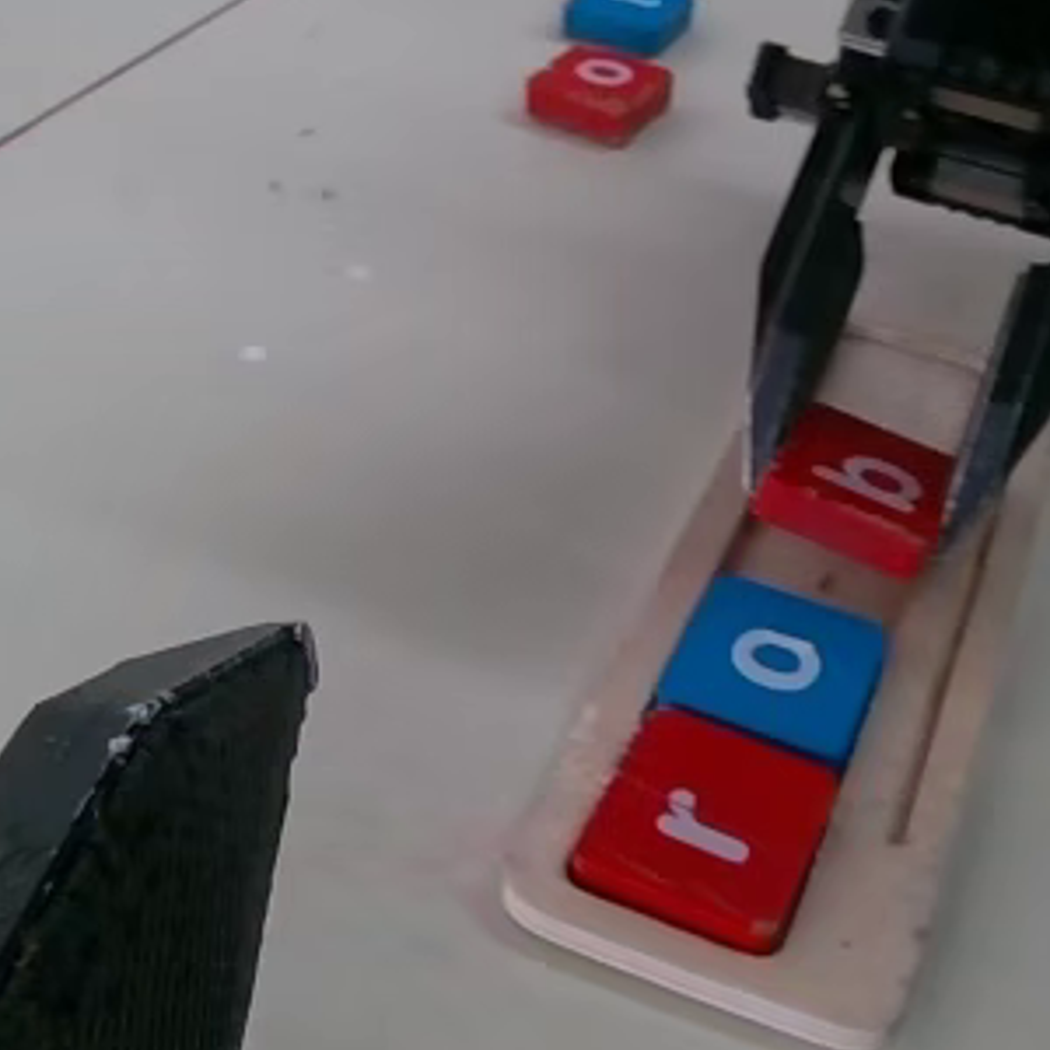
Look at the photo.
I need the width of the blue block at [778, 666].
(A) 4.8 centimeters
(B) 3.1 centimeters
B
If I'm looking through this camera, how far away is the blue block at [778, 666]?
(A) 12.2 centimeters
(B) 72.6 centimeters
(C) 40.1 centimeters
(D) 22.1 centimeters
D
